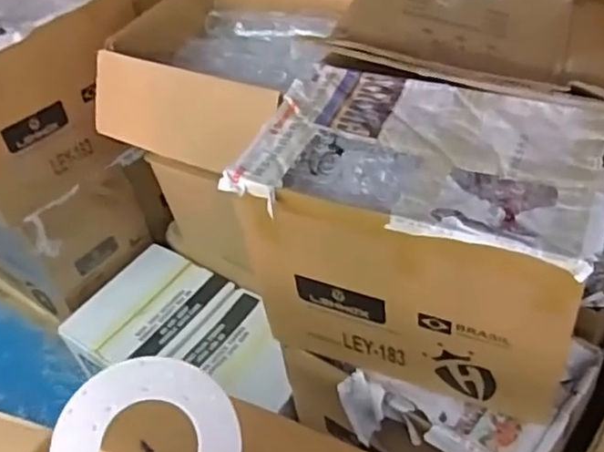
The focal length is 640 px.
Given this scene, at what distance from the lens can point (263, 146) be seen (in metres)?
1.002

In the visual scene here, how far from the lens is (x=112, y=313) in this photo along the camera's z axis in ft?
5.704

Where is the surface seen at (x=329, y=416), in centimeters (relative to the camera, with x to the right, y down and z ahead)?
(5.8, 40.1, 132.4)

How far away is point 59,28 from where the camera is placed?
1.496 meters

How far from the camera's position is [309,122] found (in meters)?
1.041

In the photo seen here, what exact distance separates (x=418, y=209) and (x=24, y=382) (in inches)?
60.36

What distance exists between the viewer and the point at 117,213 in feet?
6.053

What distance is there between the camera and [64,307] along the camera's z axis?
1.850 meters

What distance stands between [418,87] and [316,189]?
0.273 m

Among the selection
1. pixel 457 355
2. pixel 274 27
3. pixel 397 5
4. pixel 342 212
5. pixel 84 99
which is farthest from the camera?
pixel 84 99

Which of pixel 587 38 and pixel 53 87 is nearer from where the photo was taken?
pixel 587 38

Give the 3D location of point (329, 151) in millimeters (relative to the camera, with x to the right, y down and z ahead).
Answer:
(44, -117, 1007)

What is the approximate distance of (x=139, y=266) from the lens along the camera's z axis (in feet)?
6.121

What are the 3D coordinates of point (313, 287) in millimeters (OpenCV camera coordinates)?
(21, 103, 1065)

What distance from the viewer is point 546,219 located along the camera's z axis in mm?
830

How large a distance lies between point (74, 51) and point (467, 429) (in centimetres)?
122.3

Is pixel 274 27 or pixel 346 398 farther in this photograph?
pixel 274 27

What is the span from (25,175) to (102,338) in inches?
17.88

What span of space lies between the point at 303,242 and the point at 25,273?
3.832 feet

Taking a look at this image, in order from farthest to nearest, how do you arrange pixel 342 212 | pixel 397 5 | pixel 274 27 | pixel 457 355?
1. pixel 274 27
2. pixel 397 5
3. pixel 457 355
4. pixel 342 212

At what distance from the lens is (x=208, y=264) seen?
6.075ft

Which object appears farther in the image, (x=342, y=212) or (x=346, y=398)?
(x=346, y=398)

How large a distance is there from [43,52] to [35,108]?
13.7cm
